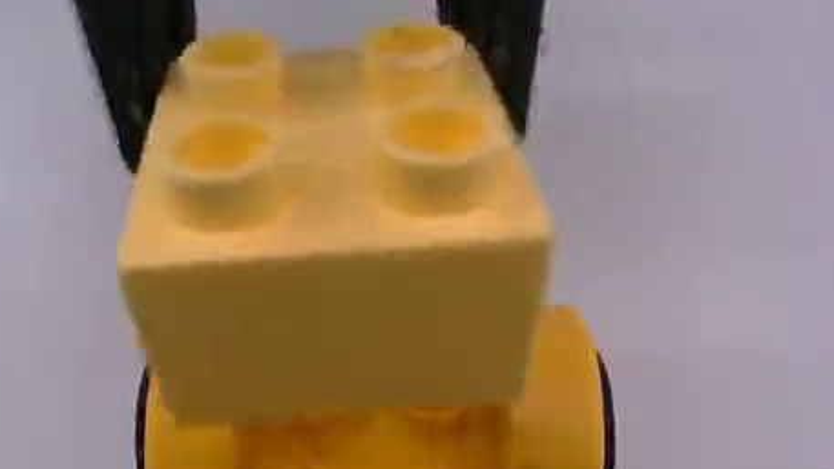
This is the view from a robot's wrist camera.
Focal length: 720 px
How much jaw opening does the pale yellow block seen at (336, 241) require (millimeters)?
Side to side, the width of the pale yellow block seen at (336, 241) is about 33 millimeters.
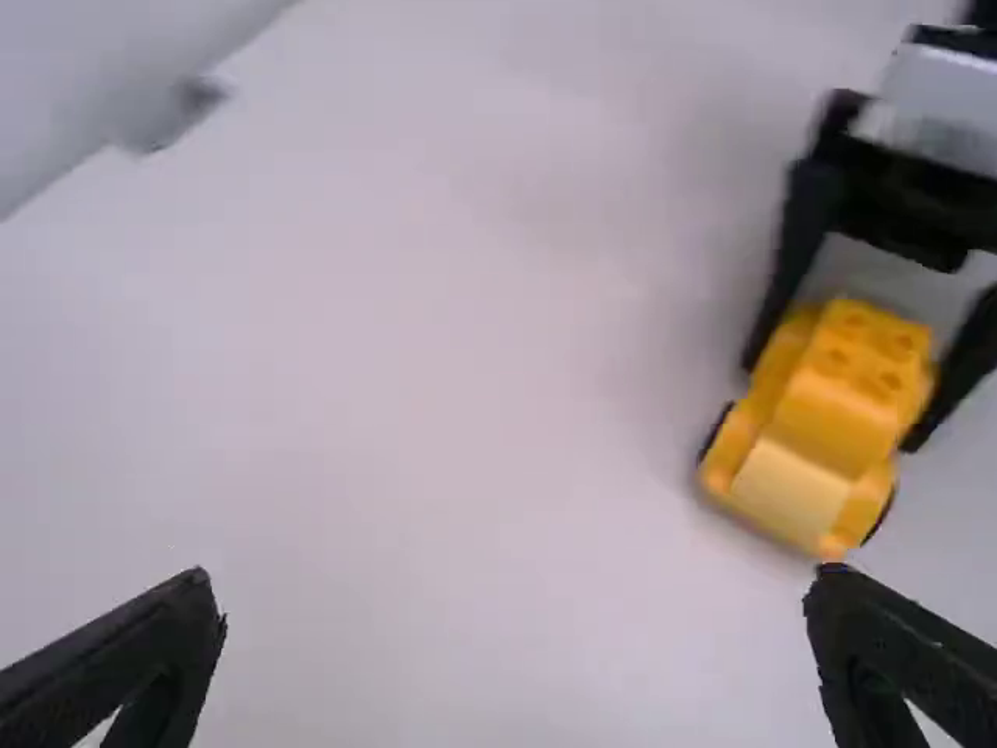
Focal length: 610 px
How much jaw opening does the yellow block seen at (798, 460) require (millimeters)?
Side to side, the width of the yellow block seen at (798, 460) is about 52 millimeters.
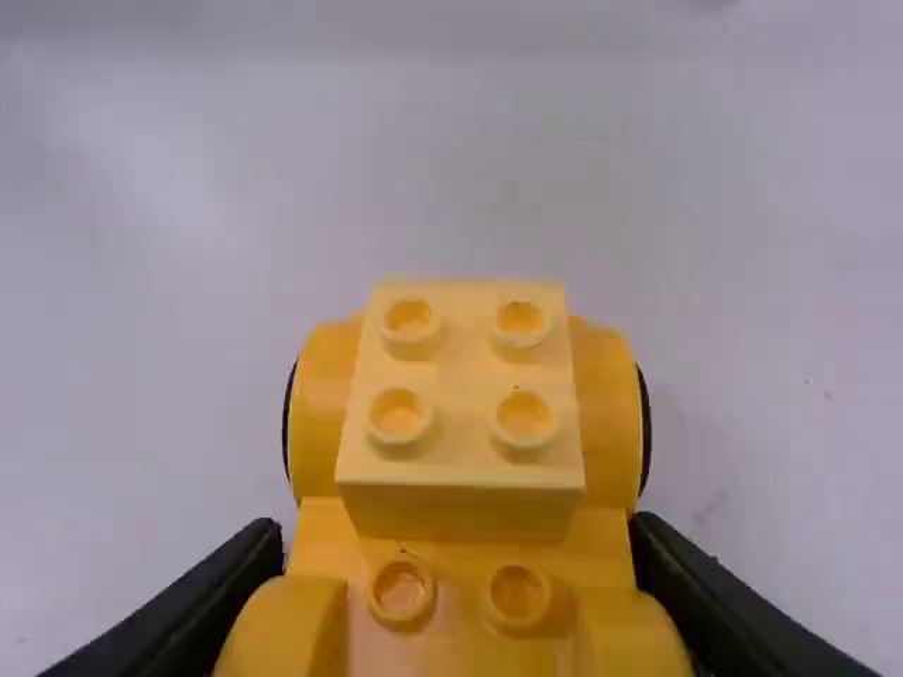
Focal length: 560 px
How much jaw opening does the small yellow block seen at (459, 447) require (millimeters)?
Side to side, the width of the small yellow block seen at (459, 447) is about 31 millimeters.
